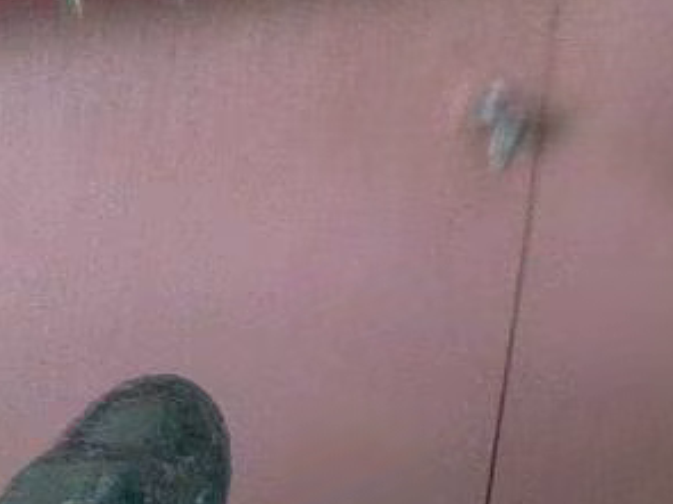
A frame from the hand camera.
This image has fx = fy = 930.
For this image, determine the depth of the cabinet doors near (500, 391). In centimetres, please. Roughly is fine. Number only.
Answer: 43
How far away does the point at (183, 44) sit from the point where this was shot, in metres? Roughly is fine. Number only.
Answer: 0.27
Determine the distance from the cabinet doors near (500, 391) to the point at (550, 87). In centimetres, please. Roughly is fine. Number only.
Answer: 16
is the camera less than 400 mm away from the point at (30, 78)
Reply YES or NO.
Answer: YES
